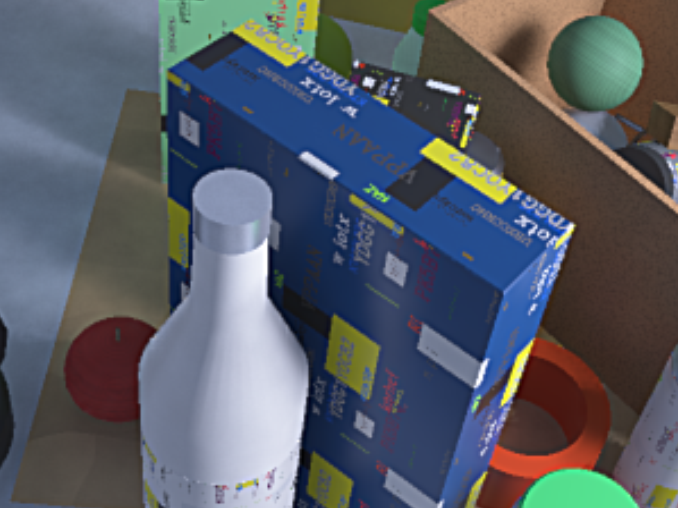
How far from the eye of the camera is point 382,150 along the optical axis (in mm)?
507

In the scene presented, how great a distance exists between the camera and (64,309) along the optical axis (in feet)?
2.642

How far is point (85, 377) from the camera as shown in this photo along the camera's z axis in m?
0.714

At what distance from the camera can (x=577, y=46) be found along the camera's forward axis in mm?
797

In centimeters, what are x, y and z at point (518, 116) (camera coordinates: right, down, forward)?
(11.4, -8.7, 75.4)

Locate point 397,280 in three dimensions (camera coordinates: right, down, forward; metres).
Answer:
(0.025, 0.011, 0.501)

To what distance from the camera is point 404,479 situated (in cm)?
58.9

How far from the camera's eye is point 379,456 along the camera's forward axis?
0.593 m

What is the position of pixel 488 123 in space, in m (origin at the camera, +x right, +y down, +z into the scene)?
(0.098, -0.086, 0.781)

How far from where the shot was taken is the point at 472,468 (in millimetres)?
601

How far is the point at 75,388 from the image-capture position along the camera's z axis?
721mm

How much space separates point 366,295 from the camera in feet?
1.716
